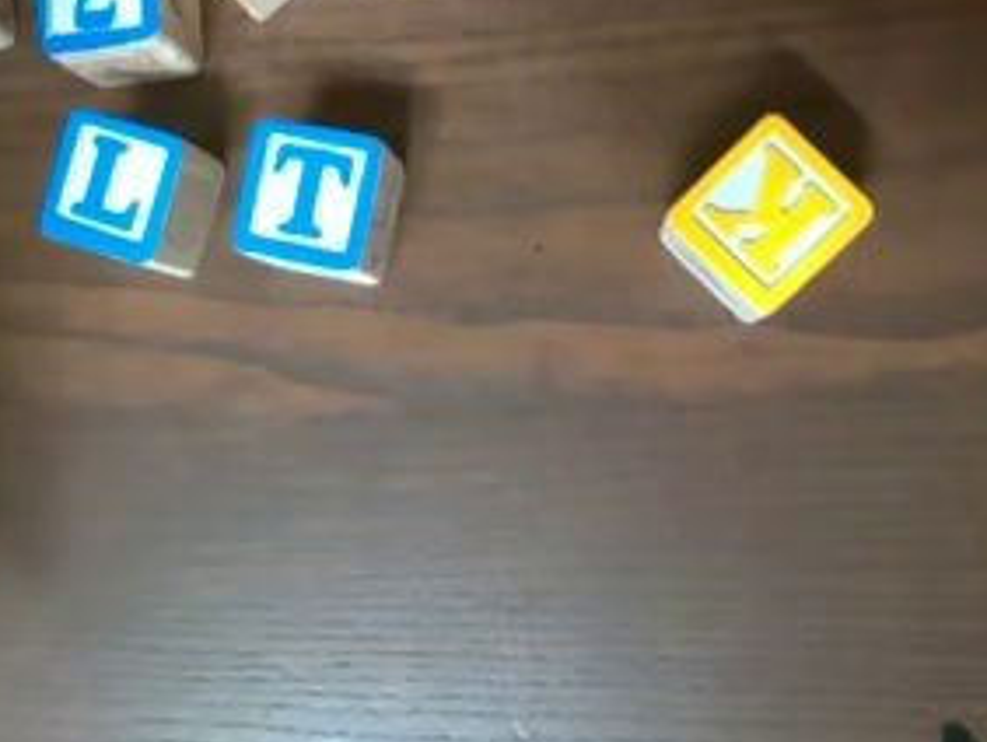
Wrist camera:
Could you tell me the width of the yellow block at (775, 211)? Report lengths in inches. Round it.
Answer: 1 inch
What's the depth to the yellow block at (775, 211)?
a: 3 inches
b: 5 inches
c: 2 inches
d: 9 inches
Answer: d: 9 inches
